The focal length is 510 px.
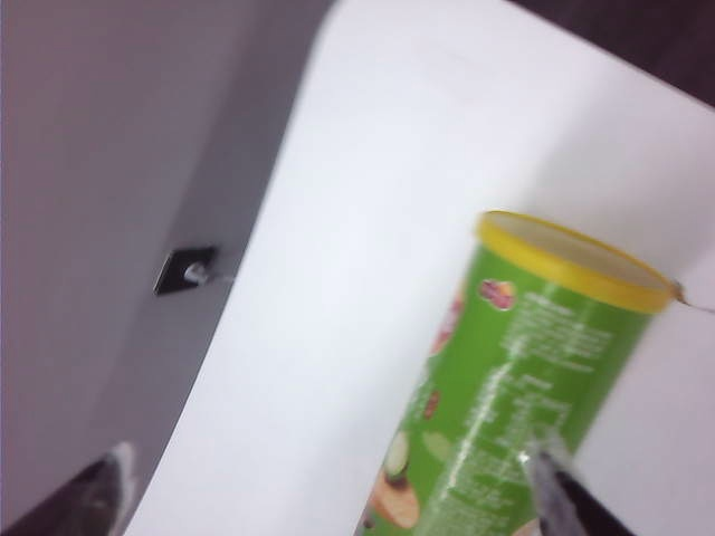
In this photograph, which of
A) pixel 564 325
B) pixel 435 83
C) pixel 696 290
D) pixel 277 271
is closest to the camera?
pixel 564 325

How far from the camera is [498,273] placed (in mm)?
171

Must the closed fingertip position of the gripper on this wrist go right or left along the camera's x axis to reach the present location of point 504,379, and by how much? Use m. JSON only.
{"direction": "right", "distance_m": 0.056}

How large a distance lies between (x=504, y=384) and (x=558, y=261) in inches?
1.79

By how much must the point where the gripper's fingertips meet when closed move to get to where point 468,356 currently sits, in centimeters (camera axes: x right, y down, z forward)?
(4.6, -0.5, 8.4)

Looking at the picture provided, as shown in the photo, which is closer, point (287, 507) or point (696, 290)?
point (696, 290)

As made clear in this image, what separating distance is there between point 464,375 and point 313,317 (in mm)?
141

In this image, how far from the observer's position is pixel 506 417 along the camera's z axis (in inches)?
6.80

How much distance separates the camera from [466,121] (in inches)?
9.43

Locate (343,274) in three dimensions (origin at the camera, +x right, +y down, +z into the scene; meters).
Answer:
(-0.012, 0.004, 0.289)

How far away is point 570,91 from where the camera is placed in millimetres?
215

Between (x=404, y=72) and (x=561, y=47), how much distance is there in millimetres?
74

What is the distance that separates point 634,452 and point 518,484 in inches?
2.78

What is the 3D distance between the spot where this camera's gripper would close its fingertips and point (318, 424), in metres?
0.227

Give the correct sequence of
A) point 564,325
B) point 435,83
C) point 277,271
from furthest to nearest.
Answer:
point 277,271 → point 435,83 → point 564,325

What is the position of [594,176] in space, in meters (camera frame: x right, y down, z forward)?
(0.096, -0.037, 0.213)

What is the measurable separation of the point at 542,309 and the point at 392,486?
3.84 inches

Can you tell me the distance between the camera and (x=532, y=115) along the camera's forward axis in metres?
0.224

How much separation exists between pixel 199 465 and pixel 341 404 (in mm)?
155

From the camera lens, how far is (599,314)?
0.159 m

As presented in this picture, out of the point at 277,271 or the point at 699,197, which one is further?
the point at 277,271

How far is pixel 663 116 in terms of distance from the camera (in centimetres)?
19.8

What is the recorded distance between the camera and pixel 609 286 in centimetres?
15.5

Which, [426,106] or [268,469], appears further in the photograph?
[268,469]

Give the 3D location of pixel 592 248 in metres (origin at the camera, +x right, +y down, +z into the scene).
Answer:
(0.090, -0.007, 0.201)

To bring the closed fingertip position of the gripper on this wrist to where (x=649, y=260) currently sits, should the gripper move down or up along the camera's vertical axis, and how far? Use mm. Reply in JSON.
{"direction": "up", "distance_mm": 39}

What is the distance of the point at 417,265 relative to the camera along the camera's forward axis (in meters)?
0.263
